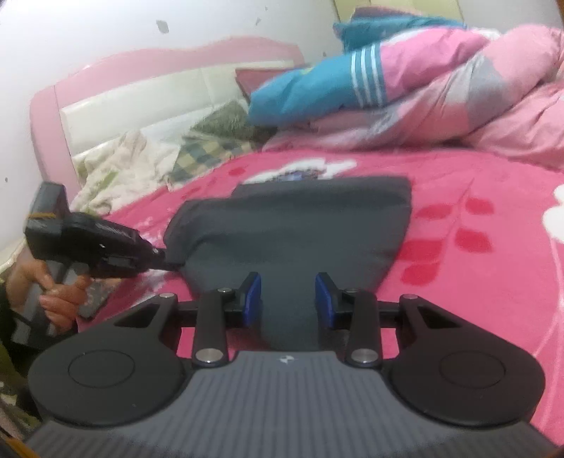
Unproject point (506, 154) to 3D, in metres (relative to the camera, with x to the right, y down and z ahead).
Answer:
(0.438, -0.132, 0.383)

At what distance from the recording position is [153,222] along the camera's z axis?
49.2 cm

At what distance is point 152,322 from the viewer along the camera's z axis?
0.07 metres

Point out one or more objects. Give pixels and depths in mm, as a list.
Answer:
- pink bed (476, 282): 181 mm

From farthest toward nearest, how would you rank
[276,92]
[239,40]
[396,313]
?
[239,40] > [276,92] > [396,313]

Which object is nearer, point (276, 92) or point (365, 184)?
point (365, 184)

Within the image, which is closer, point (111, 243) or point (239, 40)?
point (111, 243)

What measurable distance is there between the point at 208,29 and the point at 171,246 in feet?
4.13

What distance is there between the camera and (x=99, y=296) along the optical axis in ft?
0.89

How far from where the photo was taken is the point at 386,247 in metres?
0.23

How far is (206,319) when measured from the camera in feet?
0.24

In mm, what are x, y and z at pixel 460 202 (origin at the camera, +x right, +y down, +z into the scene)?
(234, -24, 304)

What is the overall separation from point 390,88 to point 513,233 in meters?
0.44

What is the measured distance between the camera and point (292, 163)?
0.65 metres

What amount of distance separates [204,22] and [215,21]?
70 mm

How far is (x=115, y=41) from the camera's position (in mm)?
734

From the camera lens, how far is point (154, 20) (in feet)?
2.72

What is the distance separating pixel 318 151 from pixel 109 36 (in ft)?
3.33
